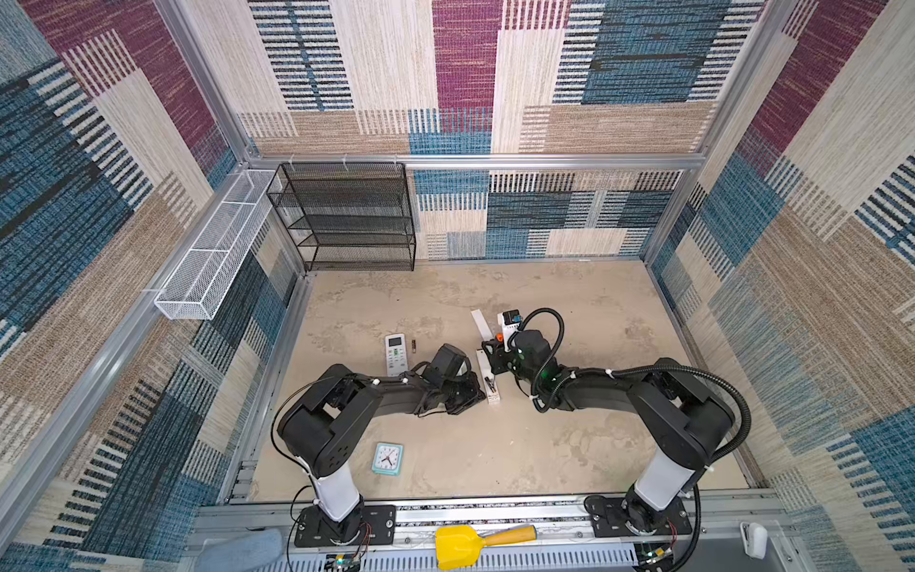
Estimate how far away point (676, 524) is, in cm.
74.4
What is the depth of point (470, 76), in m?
0.823
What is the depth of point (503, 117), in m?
0.909
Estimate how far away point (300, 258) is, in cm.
123.6
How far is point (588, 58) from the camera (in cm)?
80.8
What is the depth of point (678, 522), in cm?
74.7
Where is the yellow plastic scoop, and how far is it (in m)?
(457, 547), 0.712 m
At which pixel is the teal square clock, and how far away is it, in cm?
(387, 456), 81.5 cm
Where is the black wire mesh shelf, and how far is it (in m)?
(340, 216), 1.129 m
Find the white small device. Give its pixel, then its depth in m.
(755, 537), 0.704 m
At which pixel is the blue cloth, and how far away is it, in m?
(242, 551), 0.685 m
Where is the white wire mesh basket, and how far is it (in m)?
(194, 291), 0.709 m
